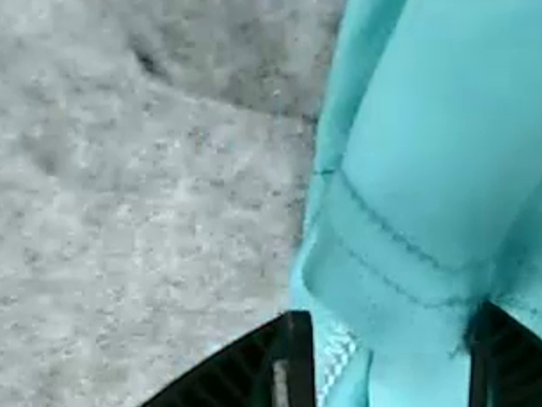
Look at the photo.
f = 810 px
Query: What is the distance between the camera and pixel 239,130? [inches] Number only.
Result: 5.7
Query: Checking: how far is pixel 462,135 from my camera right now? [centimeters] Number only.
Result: 12.4
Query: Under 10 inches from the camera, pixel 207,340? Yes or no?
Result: yes
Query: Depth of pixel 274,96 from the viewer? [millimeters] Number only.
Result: 142
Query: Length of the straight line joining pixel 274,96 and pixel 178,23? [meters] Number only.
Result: 0.020
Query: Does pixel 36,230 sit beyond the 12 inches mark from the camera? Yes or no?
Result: no
